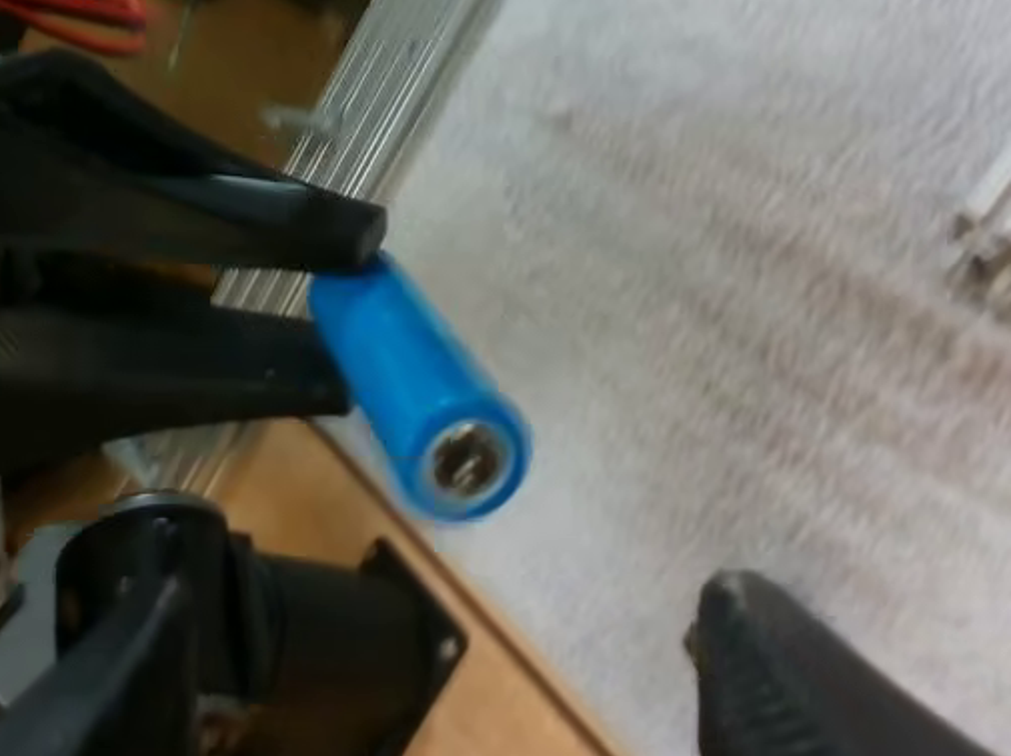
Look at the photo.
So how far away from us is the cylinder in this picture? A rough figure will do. About 6 inches.
